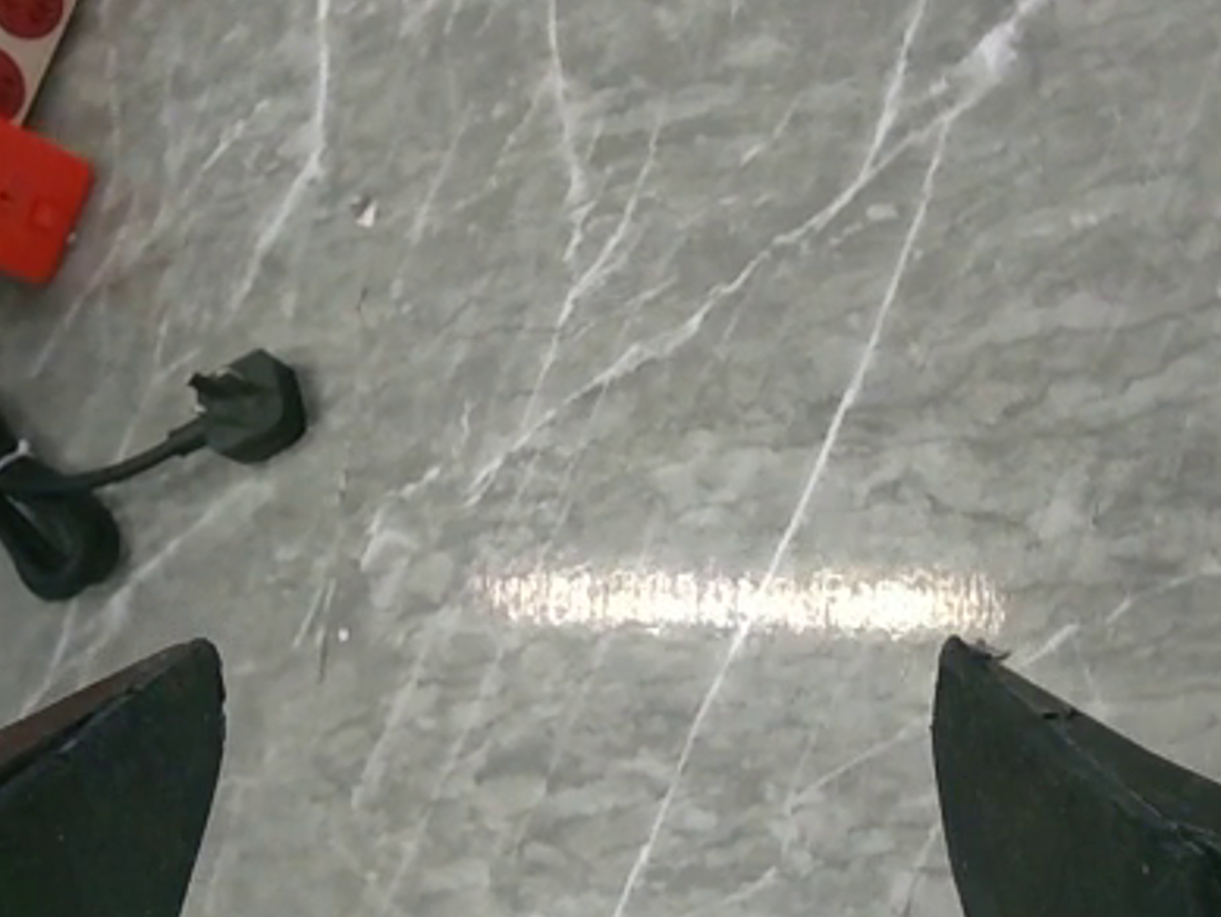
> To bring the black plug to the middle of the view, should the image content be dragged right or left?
right
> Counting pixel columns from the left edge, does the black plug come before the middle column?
yes
